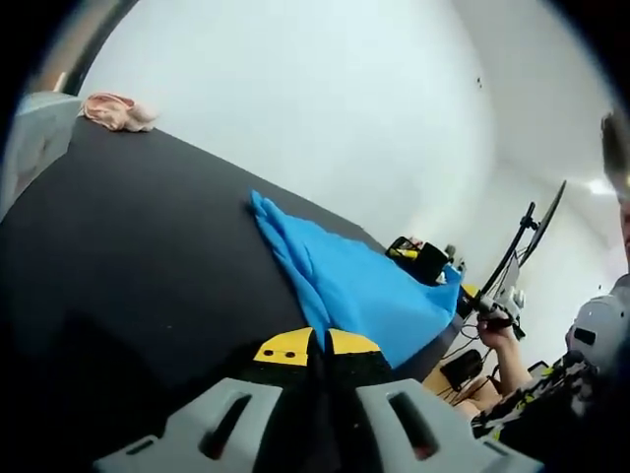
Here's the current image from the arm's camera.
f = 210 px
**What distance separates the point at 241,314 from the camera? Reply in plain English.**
The point at 241,314 appears at a camera distance of 0.125 meters.

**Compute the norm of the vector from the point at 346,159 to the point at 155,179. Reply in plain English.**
The distance of the point at 346,159 from the point at 155,179 is about 0.731 meters.

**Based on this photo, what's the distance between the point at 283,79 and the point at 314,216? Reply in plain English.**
Between the point at 283,79 and the point at 314,216, the distance is 0.453 meters.

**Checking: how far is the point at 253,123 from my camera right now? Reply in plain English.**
The camera is separated from the point at 253,123 by 0.556 meters.

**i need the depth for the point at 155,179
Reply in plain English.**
The z-distance from the camera to the point at 155,179 is 0.189 meters.

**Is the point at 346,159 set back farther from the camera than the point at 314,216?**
yes

